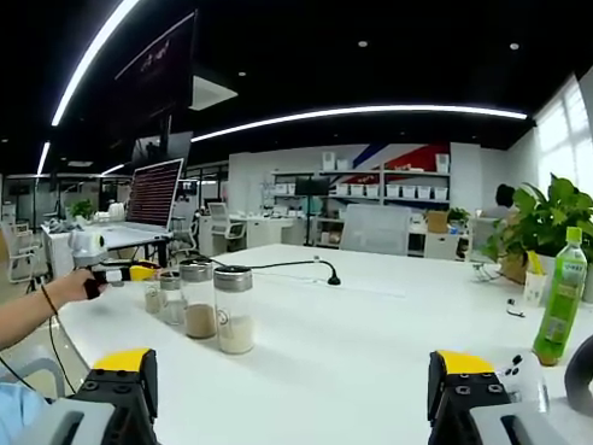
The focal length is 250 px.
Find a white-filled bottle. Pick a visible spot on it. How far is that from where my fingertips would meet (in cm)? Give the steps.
Where the fingertips would meet: at (315, 343), depth ≈ 12.8 cm
White-filled bottle: at (233, 311), depth ≈ 33.2 cm
Forward = object depth - fingertip depth = 33.2 - 12.8 = 20.4 cm
Right of the fingertips ≈ -9.6 cm
Down from the fingertips ≈ 4.4 cm
Distance = sqrt(forward^2 + right^2 + down^2) = sqrt(20.4^2 + (-9.6)^2 + 4.4^2) = 23.0 cm
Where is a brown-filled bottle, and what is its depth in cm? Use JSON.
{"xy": [198, 302], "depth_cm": 36.6}
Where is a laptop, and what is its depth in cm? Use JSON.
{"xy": [152, 198], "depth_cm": 78.9}
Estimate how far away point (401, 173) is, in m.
4.85
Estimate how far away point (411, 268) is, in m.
0.91
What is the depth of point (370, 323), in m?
0.46
